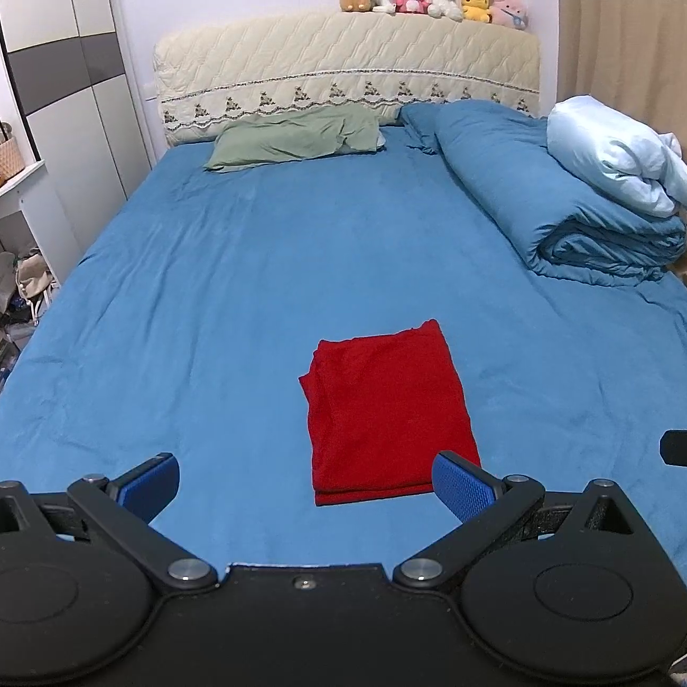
> does moving the small red garment located at (389, 412) to the headboard located at (347, 69) mean bringing it closer to the camera or farther from the camera?
farther
> Considering the gripper fingers open to 18 in, is the small red garment located at (389, 412) too wide to fit between them? Return a boolean.
false
> Picture-wise, is the small red garment located at (389, 412) up or down from the headboard located at (347, 69)?
down
> The small red garment located at (389, 412) is the target. Does the green pillow located at (294, 139) need to go farther from the camera or closer to it to reach it? Answer with one word.
closer
